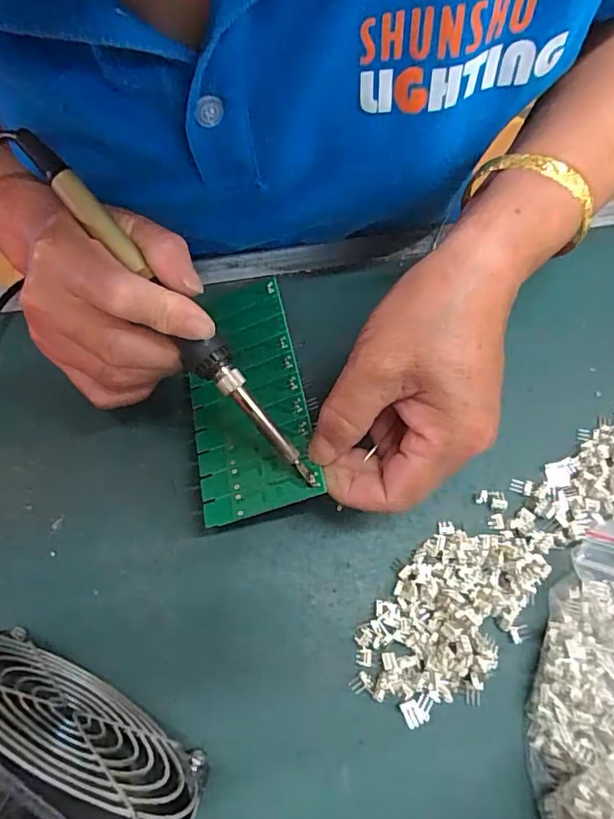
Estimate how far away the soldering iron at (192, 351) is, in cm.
24.6
